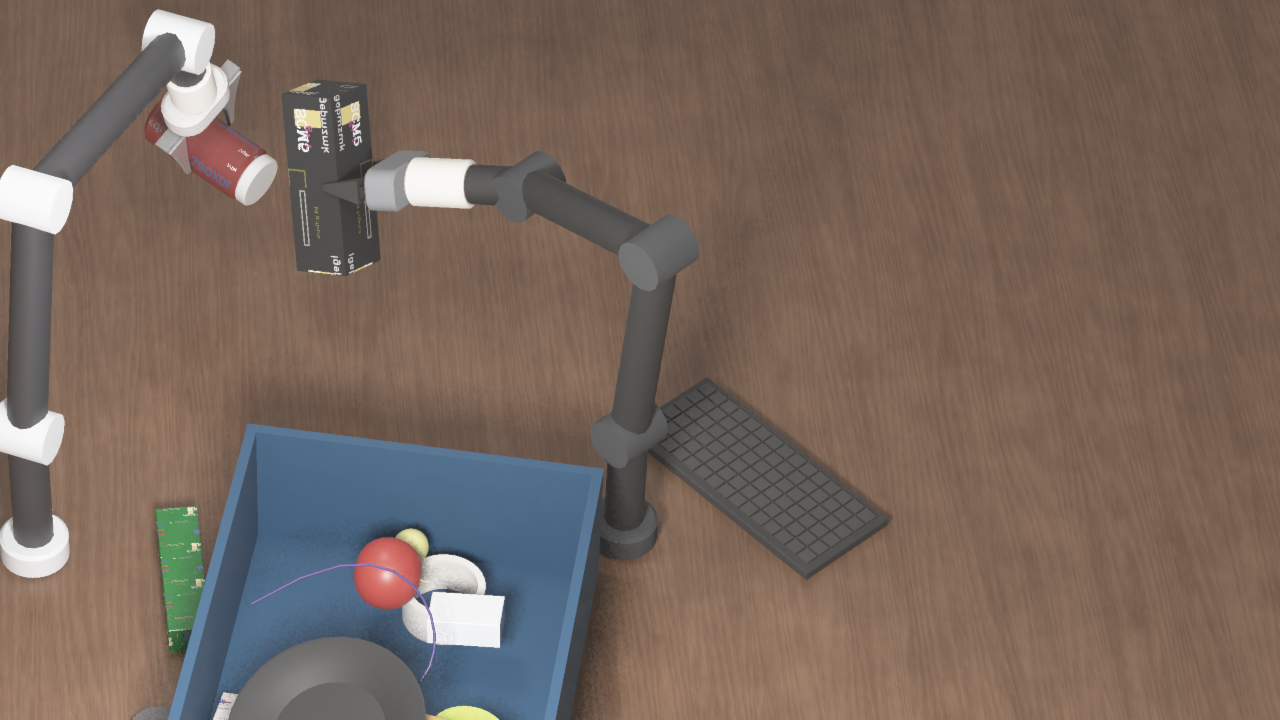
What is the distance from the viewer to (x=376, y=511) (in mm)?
5327

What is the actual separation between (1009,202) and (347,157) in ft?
2.912

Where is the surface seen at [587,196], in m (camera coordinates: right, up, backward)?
(-0.058, 0.180, -5.216)

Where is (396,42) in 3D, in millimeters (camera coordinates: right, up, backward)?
(-308, 401, -5987)

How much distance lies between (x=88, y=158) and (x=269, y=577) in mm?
553

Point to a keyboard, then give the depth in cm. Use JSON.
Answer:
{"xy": [762, 480], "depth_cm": 545.4}

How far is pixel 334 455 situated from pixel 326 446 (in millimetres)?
16

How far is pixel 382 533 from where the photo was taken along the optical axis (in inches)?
210.68

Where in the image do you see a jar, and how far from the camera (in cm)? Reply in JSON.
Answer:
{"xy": [222, 158], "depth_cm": 551.8}

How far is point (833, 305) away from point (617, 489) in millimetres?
495

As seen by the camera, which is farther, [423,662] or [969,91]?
[969,91]

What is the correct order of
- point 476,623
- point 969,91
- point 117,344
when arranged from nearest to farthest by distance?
point 476,623, point 117,344, point 969,91

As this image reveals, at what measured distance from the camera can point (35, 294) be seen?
5.072 meters

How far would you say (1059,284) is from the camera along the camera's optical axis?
572.9cm

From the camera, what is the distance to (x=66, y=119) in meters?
5.859

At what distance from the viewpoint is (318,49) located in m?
5.971

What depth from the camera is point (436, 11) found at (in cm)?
603.2

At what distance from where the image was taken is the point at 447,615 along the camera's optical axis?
519.1cm
